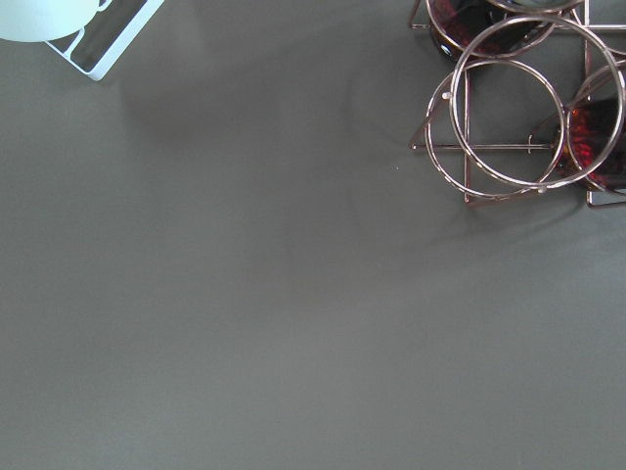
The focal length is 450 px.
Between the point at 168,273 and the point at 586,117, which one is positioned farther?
the point at 168,273

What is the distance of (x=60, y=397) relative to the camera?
1.151 feet

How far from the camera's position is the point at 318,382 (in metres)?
0.344

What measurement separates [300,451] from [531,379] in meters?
0.181

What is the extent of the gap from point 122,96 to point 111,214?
0.092 m

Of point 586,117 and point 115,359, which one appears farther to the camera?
point 115,359

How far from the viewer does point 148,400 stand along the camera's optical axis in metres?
0.348

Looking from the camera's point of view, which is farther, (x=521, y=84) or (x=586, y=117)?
(x=521, y=84)

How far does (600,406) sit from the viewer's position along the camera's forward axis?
13.24 inches

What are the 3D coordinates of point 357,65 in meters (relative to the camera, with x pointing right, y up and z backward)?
(0.034, 0.132, -0.348)

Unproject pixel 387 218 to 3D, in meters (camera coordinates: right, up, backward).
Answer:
(0.056, 0.014, -0.344)

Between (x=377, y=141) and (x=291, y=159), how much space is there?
2.60 inches

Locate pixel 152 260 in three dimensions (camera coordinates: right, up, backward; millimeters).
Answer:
(-124, -18, -350)

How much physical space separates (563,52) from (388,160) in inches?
6.12

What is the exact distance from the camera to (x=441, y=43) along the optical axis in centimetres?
33.0

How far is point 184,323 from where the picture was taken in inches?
13.72

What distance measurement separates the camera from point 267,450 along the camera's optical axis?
34.4 cm

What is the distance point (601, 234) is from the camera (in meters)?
0.339

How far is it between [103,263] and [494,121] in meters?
0.318

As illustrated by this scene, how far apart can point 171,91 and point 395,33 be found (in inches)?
6.99

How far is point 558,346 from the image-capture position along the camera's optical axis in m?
0.338
